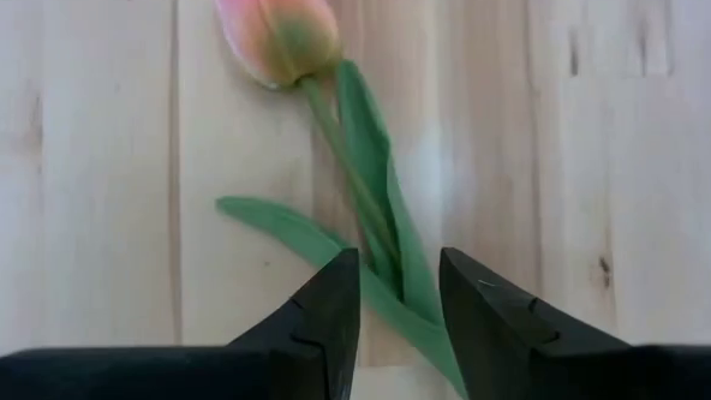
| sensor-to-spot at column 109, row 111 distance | 13 centimeters |
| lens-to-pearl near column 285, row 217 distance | No pearl in view |
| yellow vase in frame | No |
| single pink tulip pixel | column 279, row 33 |
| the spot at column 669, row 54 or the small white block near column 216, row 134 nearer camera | Not in frame |
